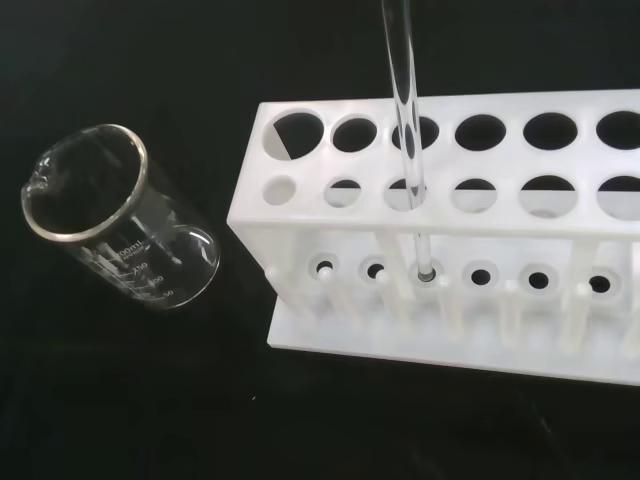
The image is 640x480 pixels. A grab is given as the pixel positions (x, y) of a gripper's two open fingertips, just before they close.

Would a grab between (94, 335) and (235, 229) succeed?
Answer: No

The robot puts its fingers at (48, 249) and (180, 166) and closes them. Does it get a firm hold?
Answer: Yes

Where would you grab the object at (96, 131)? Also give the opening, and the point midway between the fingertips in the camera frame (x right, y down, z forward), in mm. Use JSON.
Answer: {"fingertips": [[47, 268], [175, 152]], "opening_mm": 90, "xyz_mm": [-112, -17, 327]}

